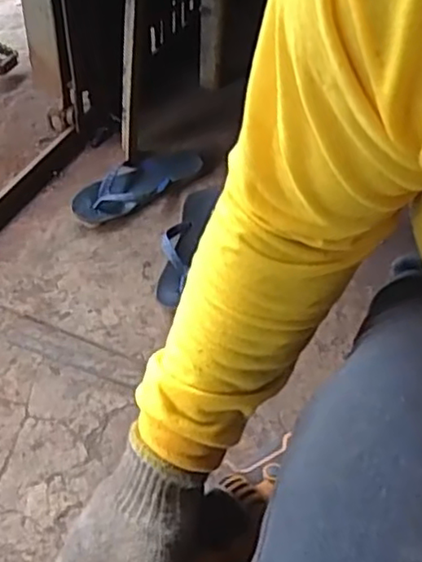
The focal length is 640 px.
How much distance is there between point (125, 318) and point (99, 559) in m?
0.404

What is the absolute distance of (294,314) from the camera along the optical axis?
0.420 meters

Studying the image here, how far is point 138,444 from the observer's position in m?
0.450

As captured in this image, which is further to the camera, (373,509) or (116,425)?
(116,425)

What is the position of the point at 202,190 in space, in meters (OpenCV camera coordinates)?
(-0.014, -0.142, 0.990)

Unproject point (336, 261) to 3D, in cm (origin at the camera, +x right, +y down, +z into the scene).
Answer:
(7.6, -1.4, 40.9)

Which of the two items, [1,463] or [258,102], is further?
[1,463]

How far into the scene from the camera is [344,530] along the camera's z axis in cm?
21.9

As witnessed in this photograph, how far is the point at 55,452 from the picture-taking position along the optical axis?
2.266 ft

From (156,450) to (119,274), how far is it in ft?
1.510

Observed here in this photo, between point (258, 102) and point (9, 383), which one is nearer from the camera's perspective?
point (258, 102)

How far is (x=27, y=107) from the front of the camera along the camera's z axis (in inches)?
46.70

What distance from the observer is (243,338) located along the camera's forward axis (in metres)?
0.422

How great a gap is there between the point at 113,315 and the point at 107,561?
41.3 cm

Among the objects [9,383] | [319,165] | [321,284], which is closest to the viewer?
[319,165]

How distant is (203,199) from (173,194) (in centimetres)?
4.9

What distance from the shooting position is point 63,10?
0.924 metres

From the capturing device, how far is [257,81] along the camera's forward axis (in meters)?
0.320

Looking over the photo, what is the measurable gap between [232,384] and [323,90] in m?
0.235

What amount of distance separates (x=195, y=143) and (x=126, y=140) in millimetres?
135

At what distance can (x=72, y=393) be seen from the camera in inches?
29.11

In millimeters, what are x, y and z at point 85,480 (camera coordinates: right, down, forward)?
(-129, 200, 673)

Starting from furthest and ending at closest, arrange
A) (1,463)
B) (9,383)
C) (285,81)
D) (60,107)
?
(60,107) > (9,383) > (1,463) > (285,81)
